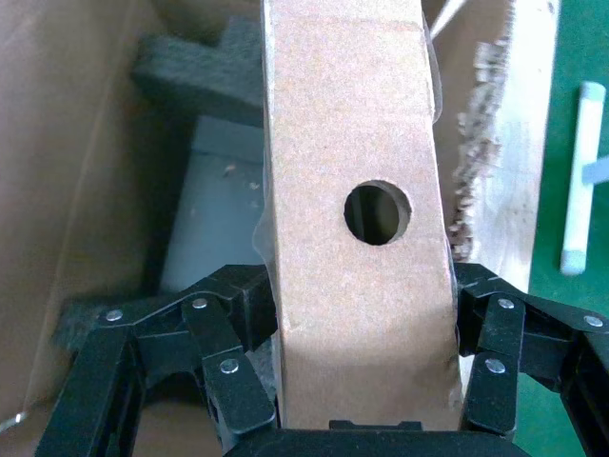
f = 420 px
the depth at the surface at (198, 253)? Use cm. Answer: It's roughly 50.3 cm from the lens.
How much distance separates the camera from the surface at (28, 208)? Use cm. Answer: Estimated at 32.5 cm.
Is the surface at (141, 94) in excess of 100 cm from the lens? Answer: no
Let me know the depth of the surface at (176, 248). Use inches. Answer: Depth: 19.8 in.
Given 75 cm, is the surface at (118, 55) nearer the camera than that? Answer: yes
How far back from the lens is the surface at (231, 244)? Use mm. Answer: Roughly 505 mm.
